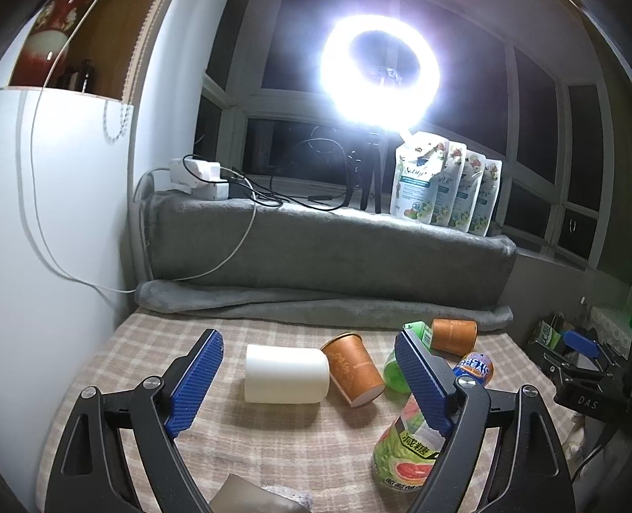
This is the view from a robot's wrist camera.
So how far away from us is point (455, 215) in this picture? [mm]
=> 571 millimeters.
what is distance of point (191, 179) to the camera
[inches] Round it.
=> 16 inches.
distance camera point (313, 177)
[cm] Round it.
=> 120 centimeters.
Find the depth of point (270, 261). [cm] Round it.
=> 45 centimeters.
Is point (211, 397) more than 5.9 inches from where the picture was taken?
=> Yes.
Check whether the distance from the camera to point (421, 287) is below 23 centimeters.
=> No.
